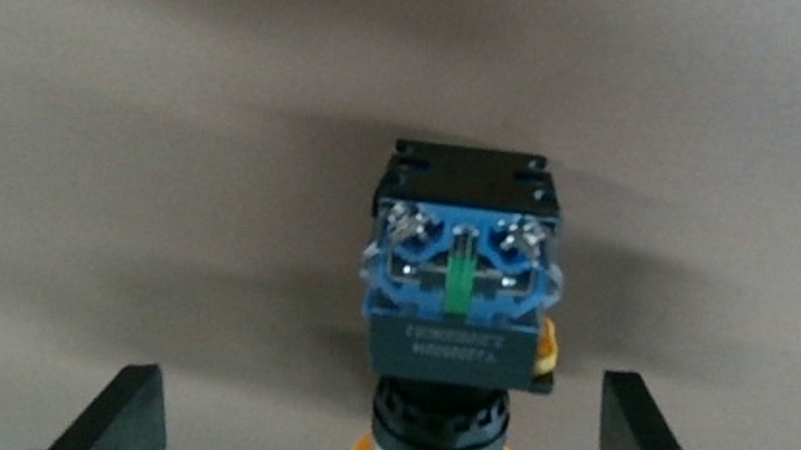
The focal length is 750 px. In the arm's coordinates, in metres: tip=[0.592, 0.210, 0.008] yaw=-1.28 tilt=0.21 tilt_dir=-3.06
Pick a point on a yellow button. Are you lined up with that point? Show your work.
Yellow button: pixel (455, 316)
Going straight down, the gripper lands at: (389, 387)
Gap right in the picture ~ 0.015 m
Gap up in the picture ~ 0.030 m
Picture right, in the arm's axes = (cos(yaw), sin(yaw)) = (cos(-1.28), sin(-1.28)) = (0.287, -0.958)
Picture up, in the arm's axes = (-sin(yaw), cos(yaw)) = (0.958, 0.287)
Move = gap right * picture right + gap up * picture up = 0.015 * (0.287, -0.958) + 0.030 * (0.958, 0.287) = (0.033, -0.006) m
New position = tip + move = (0.592, 0.210) + (0.033, -0.006) = (0.625, 0.204) m
Length of the move = sqrt(0.033**2 + (-0.006)**2) = 0.034 m
Lined up (within 0.02 m)? 0.034 >= 0.02, so no
